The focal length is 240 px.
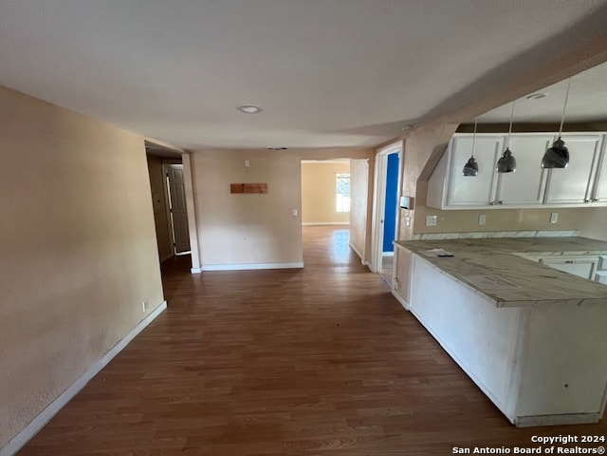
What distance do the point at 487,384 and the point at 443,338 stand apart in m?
0.56

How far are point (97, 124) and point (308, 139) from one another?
223 cm

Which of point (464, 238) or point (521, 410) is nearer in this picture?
point (521, 410)

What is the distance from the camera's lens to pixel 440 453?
1.48 metres

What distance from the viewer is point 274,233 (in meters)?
4.70

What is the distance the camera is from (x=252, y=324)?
9.39ft

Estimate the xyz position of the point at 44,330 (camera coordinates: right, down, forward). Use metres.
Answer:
(-1.78, 0.70, 1.67)

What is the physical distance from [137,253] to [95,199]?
0.81m

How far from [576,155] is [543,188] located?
43 centimetres

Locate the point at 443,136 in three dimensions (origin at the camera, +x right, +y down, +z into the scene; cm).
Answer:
(137, -90, 239)

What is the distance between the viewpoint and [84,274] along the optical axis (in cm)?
202

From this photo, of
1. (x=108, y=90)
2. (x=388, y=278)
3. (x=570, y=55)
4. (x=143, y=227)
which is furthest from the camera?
(x=388, y=278)

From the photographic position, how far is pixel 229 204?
4566 millimetres

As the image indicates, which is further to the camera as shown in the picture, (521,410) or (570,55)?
(521,410)

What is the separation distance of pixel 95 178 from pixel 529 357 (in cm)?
357

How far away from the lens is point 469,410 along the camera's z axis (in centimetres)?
175

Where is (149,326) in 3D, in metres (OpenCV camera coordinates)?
(-1.80, 1.14, 2.85)

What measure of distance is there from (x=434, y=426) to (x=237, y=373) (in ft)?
5.03

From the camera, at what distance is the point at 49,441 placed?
1.57 meters

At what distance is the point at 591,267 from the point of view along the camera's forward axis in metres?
2.53

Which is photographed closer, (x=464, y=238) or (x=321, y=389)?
(x=321, y=389)

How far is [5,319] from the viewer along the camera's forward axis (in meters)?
1.46

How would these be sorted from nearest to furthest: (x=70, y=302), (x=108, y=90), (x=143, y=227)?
(x=108, y=90), (x=70, y=302), (x=143, y=227)
